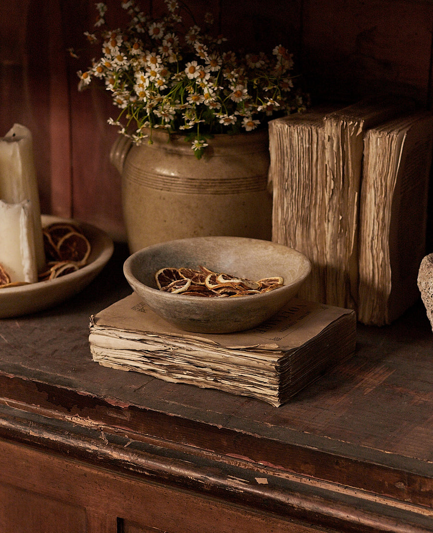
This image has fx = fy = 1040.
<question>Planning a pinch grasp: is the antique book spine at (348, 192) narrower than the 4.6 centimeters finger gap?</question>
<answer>Yes.</answer>
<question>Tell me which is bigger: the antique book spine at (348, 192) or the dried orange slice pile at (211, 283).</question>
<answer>The antique book spine.</answer>
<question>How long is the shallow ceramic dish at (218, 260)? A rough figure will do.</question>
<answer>Approximately 16 centimeters.</answer>
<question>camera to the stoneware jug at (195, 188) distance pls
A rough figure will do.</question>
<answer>Approximately 103 centimeters.</answer>
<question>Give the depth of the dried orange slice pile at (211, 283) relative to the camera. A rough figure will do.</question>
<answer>Approximately 94 centimeters.</answer>
